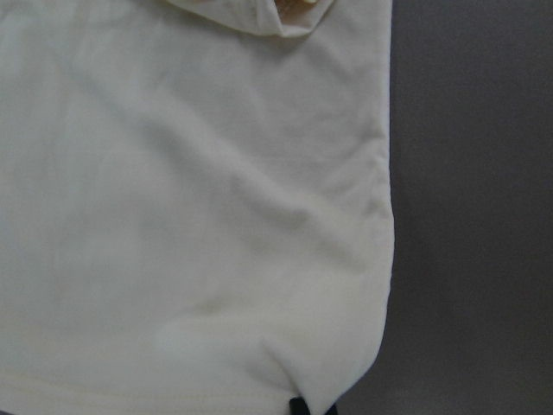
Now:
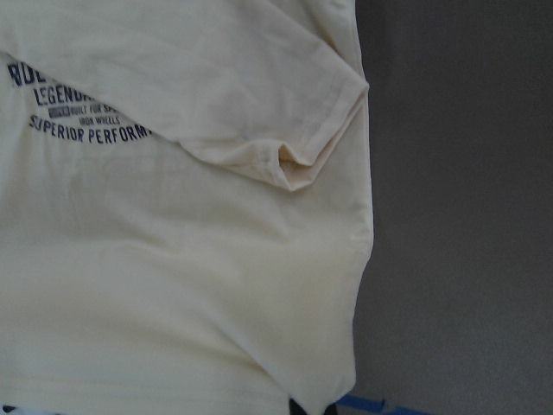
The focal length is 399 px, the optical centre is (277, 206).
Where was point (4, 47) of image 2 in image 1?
out of view
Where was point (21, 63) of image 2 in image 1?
out of view
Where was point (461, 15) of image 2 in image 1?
out of view
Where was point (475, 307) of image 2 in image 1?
out of view
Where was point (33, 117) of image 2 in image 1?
out of view
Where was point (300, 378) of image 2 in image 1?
out of view
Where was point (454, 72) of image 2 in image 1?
out of view
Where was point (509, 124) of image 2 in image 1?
out of view
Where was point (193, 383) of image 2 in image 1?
out of view
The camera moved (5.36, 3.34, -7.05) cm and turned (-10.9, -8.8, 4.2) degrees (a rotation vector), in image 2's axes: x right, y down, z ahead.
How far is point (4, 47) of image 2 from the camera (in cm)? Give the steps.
Match in image 1: out of view, so can't triangulate
Estimated depth ≈ 27.0 cm
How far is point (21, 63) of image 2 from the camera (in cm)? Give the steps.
Match in image 1: out of view, so can't triangulate
Estimated depth ≈ 27.1 cm
